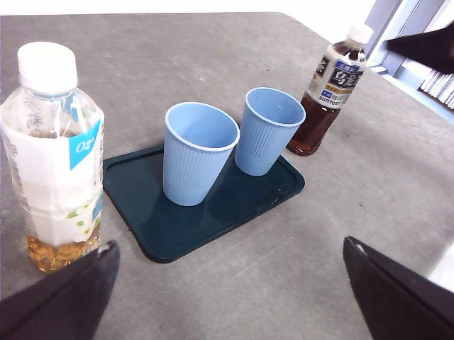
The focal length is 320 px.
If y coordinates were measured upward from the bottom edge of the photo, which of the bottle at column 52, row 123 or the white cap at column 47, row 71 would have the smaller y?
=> the bottle
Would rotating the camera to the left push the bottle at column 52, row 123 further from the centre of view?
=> no
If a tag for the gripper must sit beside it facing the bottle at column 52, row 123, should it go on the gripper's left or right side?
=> left
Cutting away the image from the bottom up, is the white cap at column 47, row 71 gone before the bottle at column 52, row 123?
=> no
